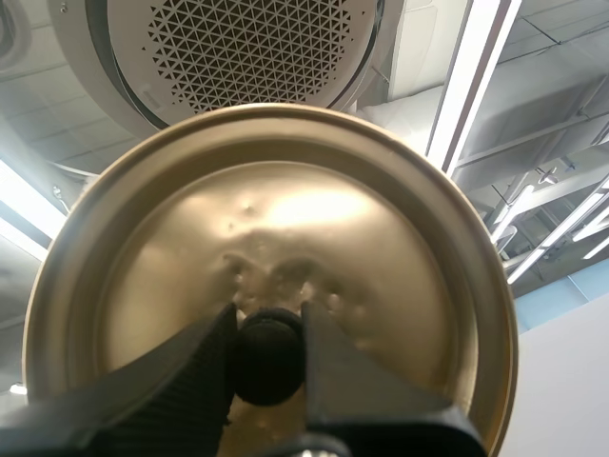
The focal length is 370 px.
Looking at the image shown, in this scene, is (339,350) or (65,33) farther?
(65,33)

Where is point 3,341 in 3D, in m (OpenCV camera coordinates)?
(-2.278, 0.844, 2.710)

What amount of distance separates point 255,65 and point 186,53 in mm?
215

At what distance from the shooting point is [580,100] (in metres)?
2.77

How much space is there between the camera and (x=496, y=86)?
2640mm

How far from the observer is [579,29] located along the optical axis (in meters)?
2.88

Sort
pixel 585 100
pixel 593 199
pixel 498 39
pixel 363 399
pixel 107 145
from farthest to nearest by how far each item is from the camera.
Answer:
pixel 593 199
pixel 585 100
pixel 107 145
pixel 498 39
pixel 363 399

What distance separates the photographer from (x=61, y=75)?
6.849 ft

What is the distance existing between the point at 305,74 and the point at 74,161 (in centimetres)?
196.4

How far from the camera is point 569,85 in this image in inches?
102.20

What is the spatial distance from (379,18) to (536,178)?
3271 millimetres

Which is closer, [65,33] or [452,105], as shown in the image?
[65,33]

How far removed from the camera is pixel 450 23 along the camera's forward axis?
236.7cm

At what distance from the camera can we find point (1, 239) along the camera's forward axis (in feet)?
4.72

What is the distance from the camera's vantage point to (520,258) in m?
5.77

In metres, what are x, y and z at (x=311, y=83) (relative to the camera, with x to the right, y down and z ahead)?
(0.001, -0.521, 1.337)

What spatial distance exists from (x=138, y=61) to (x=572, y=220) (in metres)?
4.93
